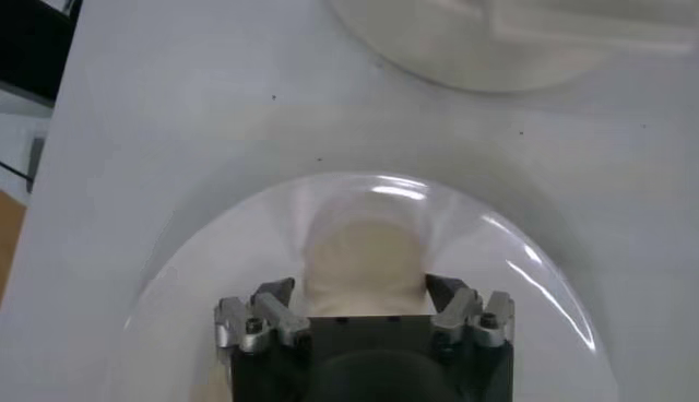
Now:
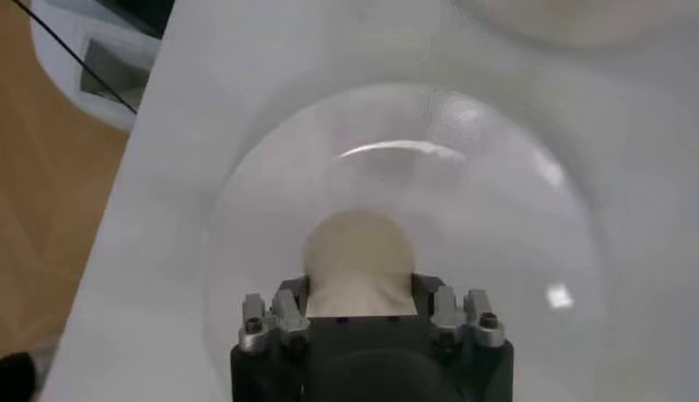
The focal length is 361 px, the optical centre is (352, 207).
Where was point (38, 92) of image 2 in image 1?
out of view
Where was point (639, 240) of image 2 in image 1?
[644, 304]
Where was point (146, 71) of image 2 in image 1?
hidden
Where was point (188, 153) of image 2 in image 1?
[84, 289]
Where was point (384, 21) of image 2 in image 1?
[299, 96]
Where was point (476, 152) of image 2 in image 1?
[427, 234]
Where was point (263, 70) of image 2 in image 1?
[165, 175]
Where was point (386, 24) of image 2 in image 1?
[301, 100]
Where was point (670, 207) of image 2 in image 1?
[670, 256]
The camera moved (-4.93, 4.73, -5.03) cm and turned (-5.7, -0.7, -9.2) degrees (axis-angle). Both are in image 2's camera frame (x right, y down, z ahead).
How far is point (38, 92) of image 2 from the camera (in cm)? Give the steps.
In image 1: out of view, so can't triangulate
Depth: about 105.2 cm
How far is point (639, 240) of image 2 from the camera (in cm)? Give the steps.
In image 1: (644, 304)
Lens distortion: small
Corrected for the turn = (644, 304) rotated by (5.7, 0.7, 9.2) degrees = (627, 312)
Parallax in y = 312 - 240 = 72 px
Pixels from centre = 312 - 207 = 105 px
Depth = (focal length * move down - pixels from centre * move ahead) / parallax = (361 * 4.73 - 105 * (-5.03)) / 72 = (1707.53 - (-528.15)) / 72 = 2235.68 / 72 = 31.1 cm
